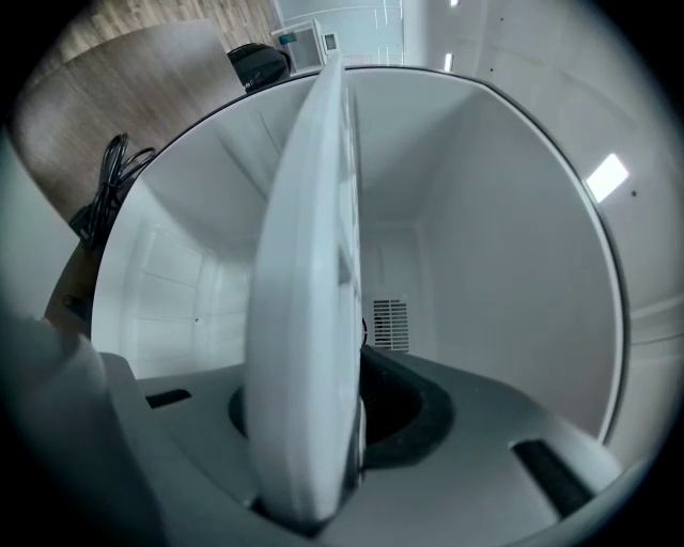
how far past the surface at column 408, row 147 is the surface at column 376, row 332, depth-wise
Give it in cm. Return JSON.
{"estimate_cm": 8.1}
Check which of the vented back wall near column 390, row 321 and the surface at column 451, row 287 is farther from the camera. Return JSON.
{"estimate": "vented back wall near column 390, row 321"}
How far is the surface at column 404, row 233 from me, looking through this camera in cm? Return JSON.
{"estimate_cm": 24.1}
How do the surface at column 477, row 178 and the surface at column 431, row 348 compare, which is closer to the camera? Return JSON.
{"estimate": "surface at column 477, row 178"}
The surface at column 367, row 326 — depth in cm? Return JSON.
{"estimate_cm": 21.0}
